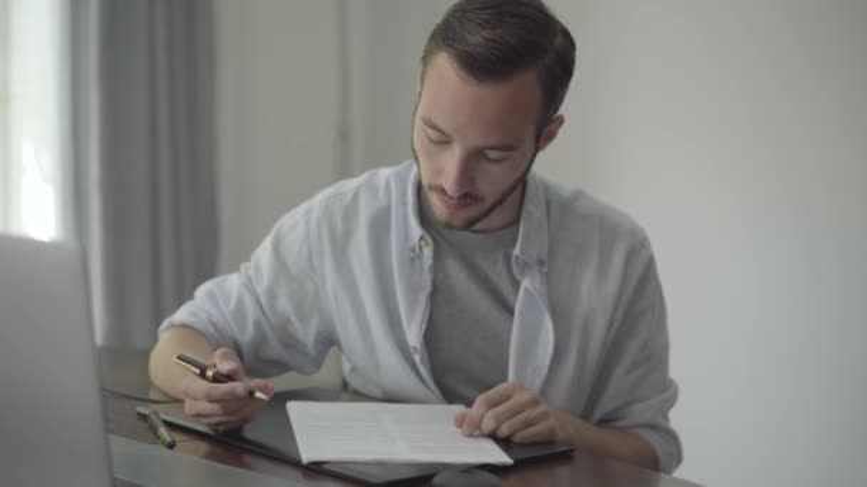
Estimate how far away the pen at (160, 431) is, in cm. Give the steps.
Edges: (147, 409), (172, 449)
True span parallel to the image plane ≈ 5.8 cm
Span in the image = √((172 - 147)² + (449 - 409)²) = 47 px
Focal length ≈ 940 px
Depth = focal length · true span / span in the image = 940 · 5.8 / 47 = 116.0 cm
